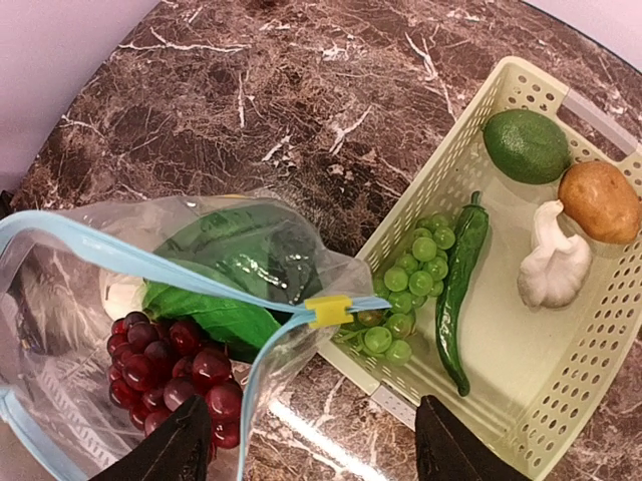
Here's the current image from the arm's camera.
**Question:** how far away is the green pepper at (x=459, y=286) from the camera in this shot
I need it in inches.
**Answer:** 10.1 in

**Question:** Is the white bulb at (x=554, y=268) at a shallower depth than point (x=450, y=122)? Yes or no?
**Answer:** yes

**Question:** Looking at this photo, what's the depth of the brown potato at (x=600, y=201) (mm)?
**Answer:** 220 mm

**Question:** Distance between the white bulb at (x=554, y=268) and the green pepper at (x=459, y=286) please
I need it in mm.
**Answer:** 88 mm

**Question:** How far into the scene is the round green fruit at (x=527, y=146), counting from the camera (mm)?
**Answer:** 241 mm

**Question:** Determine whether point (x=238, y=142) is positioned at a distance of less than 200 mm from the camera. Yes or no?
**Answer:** no

